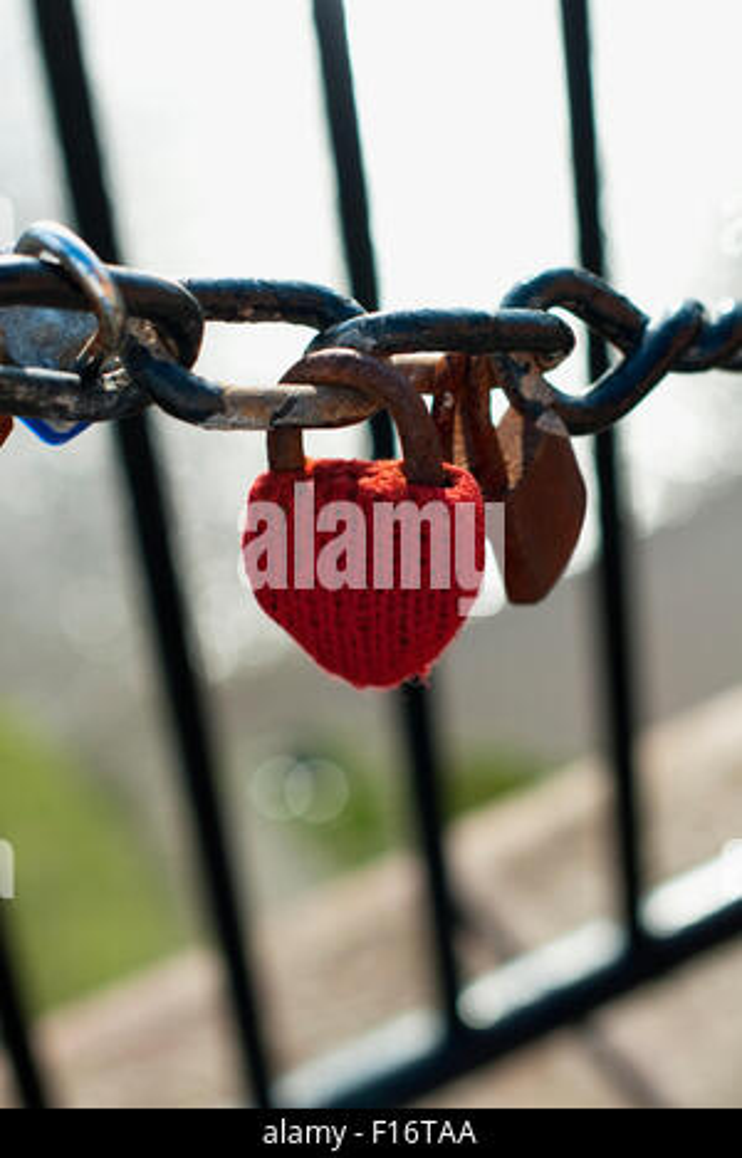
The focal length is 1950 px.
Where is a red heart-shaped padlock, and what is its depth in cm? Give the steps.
Pixel: (367, 538)
Opposite edges: (347, 352), (382, 686)
Size in the image = √((382 - 347)² + (686 - 352)²) = 336 px
True size ≈ 7.0 cm
Distance from the camera = focal length × true size / size in the image = 1950 × 7.0 / 336 = 40.6 cm
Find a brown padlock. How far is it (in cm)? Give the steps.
Pixel: (525, 483)
Opposite edges: (490, 357), (550, 590)
Size in the image = √((550 - 490)² + (590 - 357)²) = 241 px
True size ≈ 5.5 cm
Distance from the camera = focal length × true size / size in the image = 1950 × 5.5 / 241 = 44.5 cm
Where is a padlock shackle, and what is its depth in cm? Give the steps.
Pixel: (382, 394)
Opposite edges: (283, 379), (439, 439)
Size in the image = √((439 - 283)² + (439 - 379)²) = 167 px
True size ≈ 3.4 cm
Distance from the camera = focal length × true size / size in the image = 1950 × 3.4 / 167 = 39.7 cm
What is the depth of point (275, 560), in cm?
41.3
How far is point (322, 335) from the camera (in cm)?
39.7
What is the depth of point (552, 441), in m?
0.440
